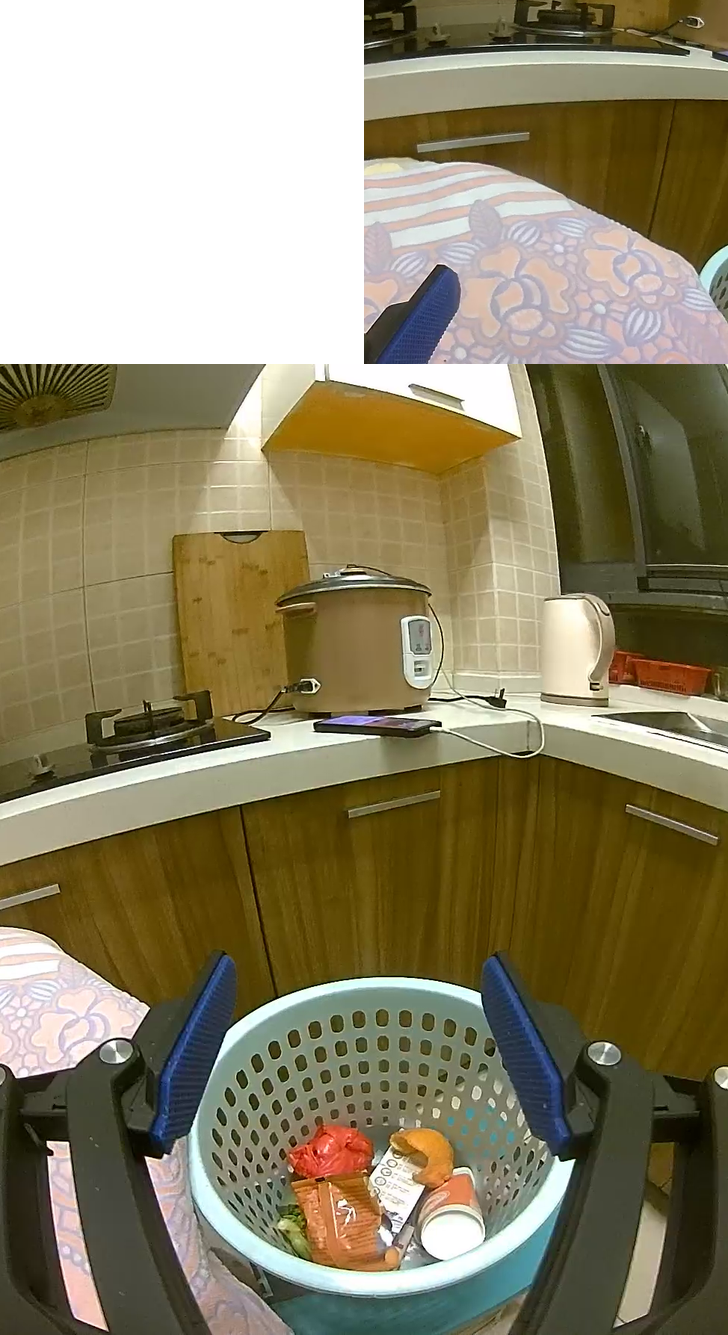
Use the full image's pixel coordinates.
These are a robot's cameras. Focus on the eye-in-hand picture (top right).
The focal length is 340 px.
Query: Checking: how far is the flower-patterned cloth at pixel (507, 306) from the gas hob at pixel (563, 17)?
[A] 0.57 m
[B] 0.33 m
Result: A
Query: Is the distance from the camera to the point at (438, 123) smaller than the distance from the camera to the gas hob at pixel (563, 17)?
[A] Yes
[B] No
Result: A
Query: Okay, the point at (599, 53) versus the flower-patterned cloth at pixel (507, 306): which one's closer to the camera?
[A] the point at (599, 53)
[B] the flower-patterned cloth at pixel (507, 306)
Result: B
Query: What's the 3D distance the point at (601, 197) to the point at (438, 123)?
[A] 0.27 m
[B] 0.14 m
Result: A
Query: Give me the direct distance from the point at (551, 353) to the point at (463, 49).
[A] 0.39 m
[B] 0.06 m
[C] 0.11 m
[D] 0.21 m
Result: A
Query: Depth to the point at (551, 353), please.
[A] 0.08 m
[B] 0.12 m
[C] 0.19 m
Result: C
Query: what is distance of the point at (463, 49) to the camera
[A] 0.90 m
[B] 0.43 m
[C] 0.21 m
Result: B
